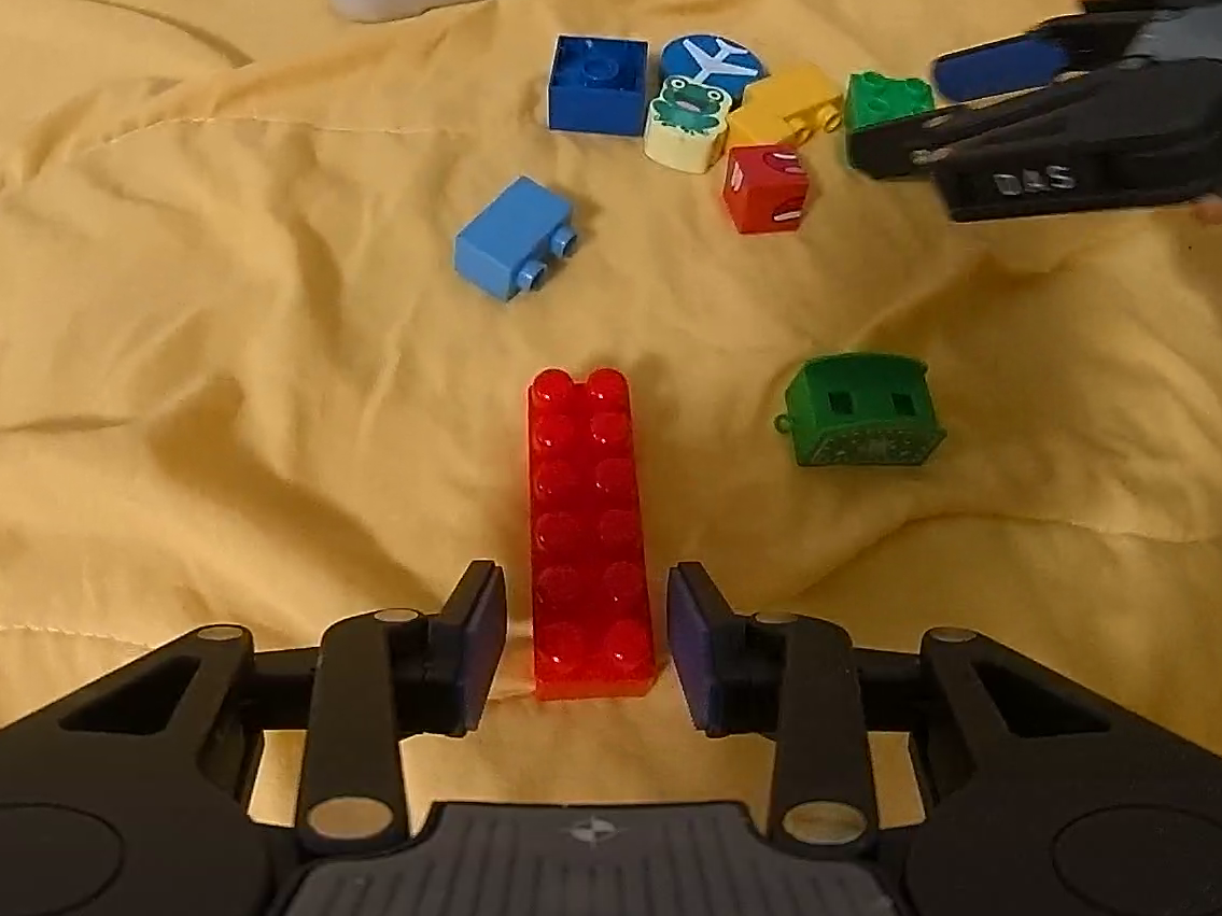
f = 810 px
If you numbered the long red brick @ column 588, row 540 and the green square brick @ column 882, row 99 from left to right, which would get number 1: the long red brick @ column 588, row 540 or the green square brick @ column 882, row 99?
the long red brick
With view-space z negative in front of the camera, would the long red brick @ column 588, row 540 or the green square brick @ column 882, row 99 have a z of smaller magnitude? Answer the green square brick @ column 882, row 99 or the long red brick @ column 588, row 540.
the long red brick
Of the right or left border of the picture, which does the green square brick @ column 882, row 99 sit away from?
left
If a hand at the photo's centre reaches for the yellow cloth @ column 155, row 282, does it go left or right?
left
